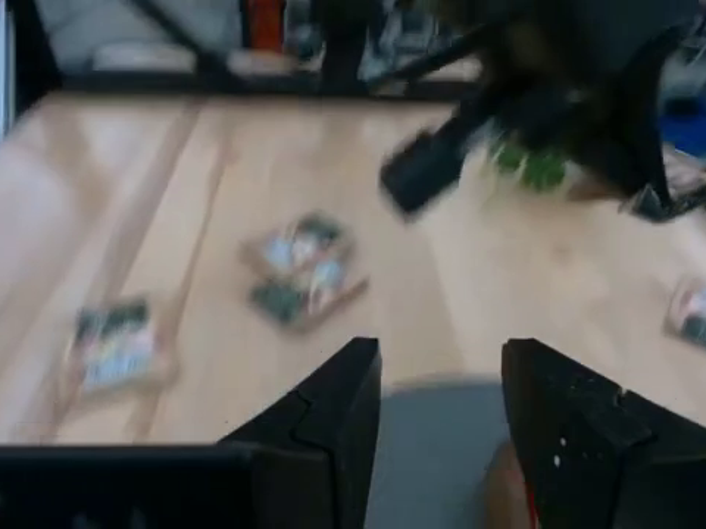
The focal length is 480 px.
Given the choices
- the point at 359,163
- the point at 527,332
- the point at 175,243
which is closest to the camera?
the point at 527,332

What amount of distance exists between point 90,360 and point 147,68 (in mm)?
471

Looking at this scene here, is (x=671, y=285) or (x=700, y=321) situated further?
(x=671, y=285)

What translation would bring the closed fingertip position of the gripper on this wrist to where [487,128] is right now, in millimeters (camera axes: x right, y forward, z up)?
(34, 80, 74)

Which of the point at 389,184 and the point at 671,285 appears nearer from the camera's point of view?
the point at 389,184

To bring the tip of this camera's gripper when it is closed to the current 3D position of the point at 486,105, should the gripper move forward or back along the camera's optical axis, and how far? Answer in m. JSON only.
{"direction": "forward", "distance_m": 0.081}

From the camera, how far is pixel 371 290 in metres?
0.36

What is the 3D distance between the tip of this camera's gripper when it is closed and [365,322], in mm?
226

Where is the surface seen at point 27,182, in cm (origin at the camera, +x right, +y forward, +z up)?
(-29.5, 45.7, 7.4)

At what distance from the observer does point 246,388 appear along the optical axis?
290mm

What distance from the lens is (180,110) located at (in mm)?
592

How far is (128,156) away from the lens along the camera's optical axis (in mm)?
502

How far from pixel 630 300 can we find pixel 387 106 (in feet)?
1.33

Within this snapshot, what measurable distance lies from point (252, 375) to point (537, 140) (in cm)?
21.1

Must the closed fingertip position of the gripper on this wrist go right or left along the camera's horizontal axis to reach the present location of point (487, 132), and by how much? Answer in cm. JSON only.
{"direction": "right", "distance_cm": 3.5}

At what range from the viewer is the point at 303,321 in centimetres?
33.2

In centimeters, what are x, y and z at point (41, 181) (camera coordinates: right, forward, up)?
(-28.4, 46.1, 7.6)

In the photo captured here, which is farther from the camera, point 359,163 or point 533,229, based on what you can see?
point 359,163

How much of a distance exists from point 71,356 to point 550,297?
330 millimetres

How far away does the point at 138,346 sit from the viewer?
1.028ft

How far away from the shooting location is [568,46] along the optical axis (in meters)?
0.15

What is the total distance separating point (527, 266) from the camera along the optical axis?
0.38 metres

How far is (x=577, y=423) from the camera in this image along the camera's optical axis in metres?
0.07

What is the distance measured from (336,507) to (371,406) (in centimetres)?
2.5

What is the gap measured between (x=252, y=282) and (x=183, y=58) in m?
0.46

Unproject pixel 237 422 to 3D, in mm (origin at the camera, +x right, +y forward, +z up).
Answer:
(-64, 272, -89)

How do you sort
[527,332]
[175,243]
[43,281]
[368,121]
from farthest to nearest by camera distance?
[368,121] → [175,243] → [43,281] → [527,332]
